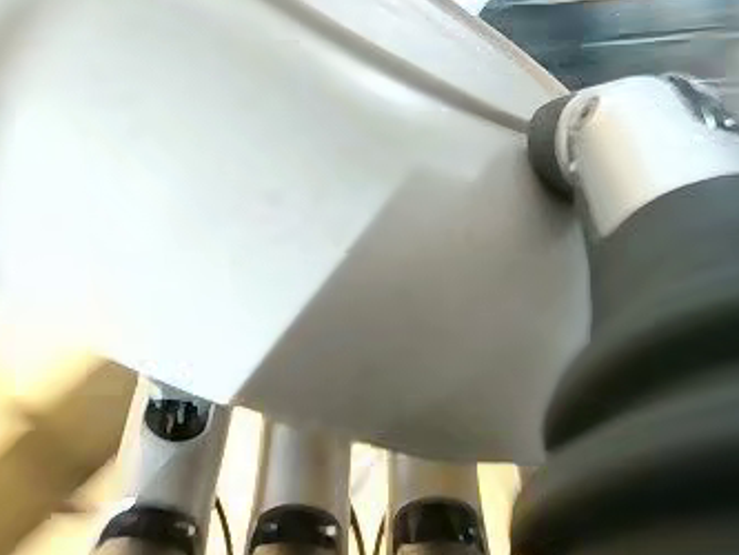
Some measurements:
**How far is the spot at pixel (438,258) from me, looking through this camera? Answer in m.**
Approx. 0.083 meters.

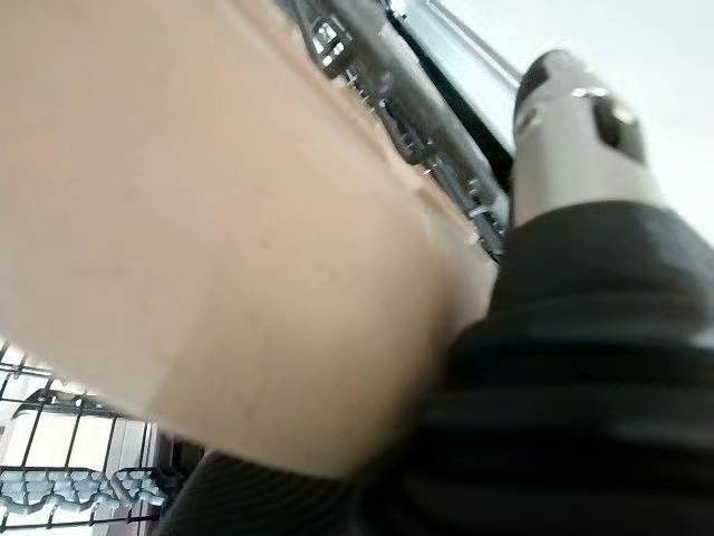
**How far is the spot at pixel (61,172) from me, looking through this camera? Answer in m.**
Approx. 0.045 meters.

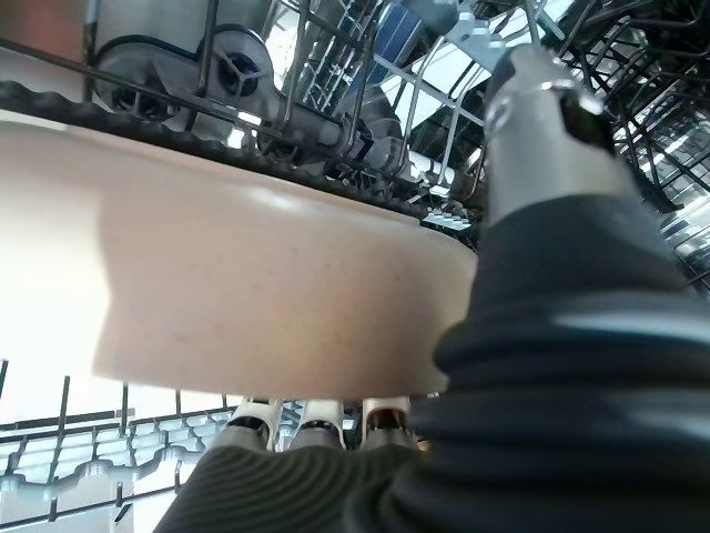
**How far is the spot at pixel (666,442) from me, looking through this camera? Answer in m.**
Approx. 0.040 meters.

